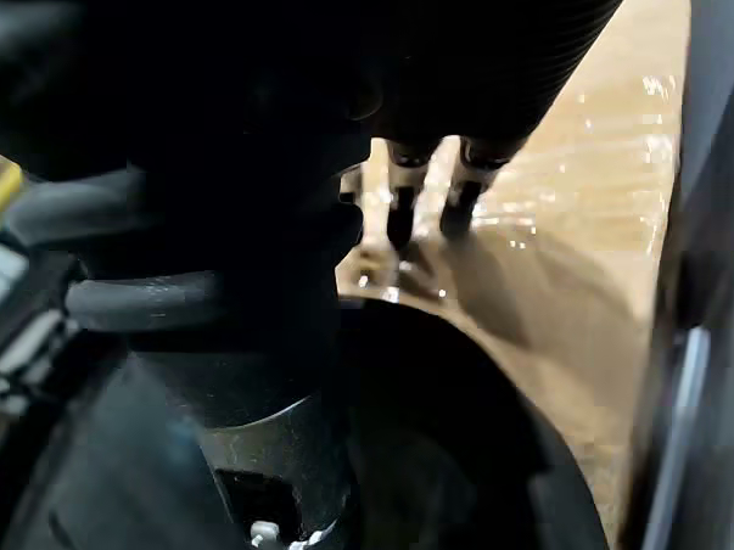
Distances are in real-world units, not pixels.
Query: How far from pixel column 566, row 24 is pixel column 474, row 303?
Result: 84 mm
Query: Pixel column 347, row 477 to pixel column 321, row 522, how far?
Result: 11 mm
Query: Distance from pixel column 318, row 389 to pixel column 313, row 262?
Result: 28 mm
Query: Less than 38 mm between the lens and pixel column 347, row 477? (Y/N)
Result: N
Query: Is it pixel column 474, row 303 or pixel column 318, row 389 that's closer to the camera?
Result: Pixel column 318, row 389
Query: How far does pixel column 313, row 262 lie from the point of view of this shot?
Result: 64 mm
Query: Need to know the nearer one: pixel column 726, row 275 or pixel column 566, row 24.
Result: Pixel column 566, row 24
